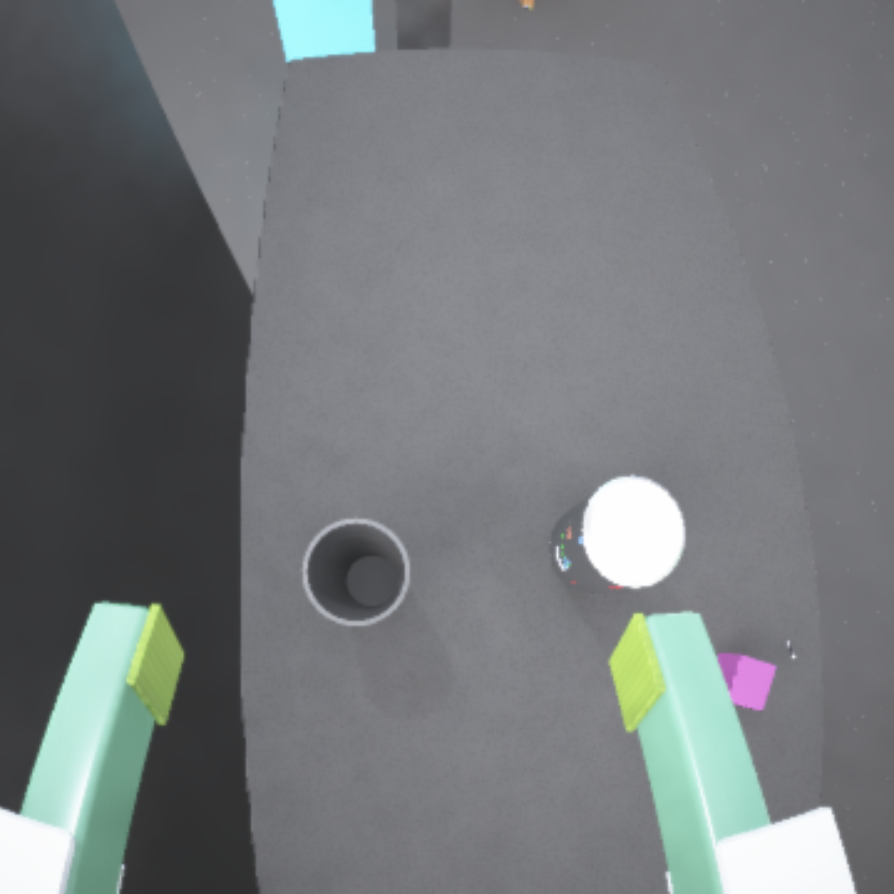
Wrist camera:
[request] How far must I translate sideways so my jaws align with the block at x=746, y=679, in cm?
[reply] right: 27.2 cm
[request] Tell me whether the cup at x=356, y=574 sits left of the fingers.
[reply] yes
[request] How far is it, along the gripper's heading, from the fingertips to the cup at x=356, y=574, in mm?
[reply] 228 mm
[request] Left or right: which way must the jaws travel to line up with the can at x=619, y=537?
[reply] right
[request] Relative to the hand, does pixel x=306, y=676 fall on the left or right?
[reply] left
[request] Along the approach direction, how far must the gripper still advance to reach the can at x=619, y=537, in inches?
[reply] 6.9 in
